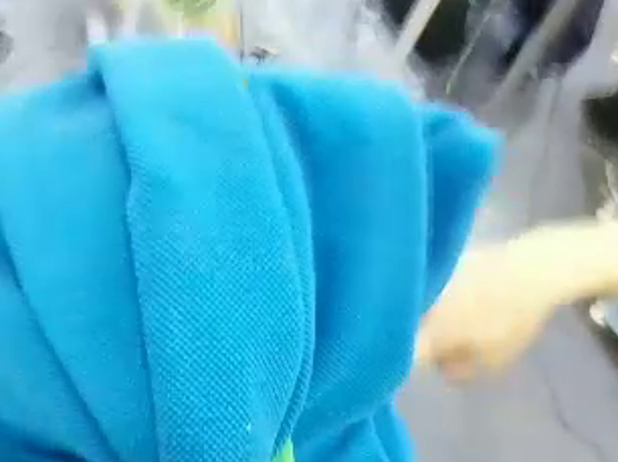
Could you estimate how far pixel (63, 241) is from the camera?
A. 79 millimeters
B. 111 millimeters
B
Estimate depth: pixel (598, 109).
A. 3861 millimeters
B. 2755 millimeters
B
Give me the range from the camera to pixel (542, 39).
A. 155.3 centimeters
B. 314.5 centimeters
A
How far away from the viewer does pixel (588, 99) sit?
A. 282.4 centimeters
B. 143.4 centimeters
A
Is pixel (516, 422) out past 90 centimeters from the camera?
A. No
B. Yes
B
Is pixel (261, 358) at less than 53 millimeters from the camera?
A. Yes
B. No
B
